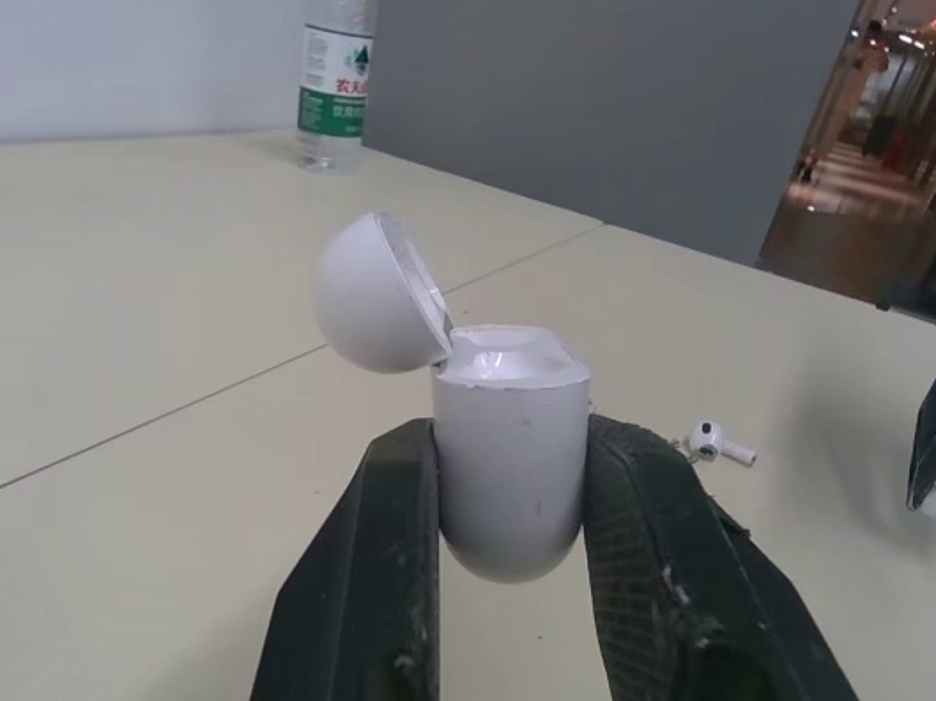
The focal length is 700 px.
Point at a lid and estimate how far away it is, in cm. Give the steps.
Location: (379, 305)
Edges: (338, 234), (412, 369)
Apparent size = √((412 - 338)² + (369 - 234)²) = 154 px
Physical size ≈ 1.9 cm
Distance = focal length × physical size / apparent size = 700 × 1.9 / 154 = 8.6 cm
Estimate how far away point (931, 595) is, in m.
0.256
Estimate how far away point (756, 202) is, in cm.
79.6
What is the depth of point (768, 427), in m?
0.351
